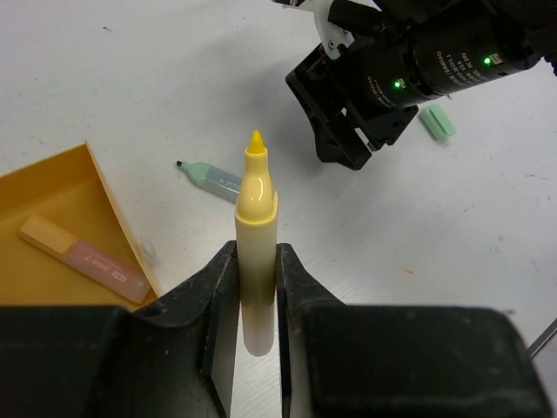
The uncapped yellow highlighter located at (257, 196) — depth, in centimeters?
10.6
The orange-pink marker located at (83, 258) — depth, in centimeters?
28.0
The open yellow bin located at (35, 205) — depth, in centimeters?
29.2
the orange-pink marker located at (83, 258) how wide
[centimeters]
2.3
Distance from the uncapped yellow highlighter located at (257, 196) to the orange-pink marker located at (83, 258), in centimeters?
23.4
